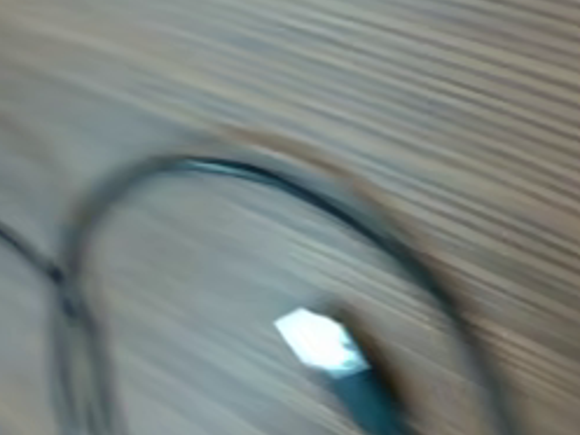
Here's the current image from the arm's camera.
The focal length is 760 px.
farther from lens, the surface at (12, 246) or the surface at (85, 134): surface at (12, 246)
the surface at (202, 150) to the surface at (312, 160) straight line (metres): 0.030
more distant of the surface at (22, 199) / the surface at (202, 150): surface at (22, 199)
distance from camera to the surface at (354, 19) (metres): 0.147
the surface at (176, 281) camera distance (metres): 0.203
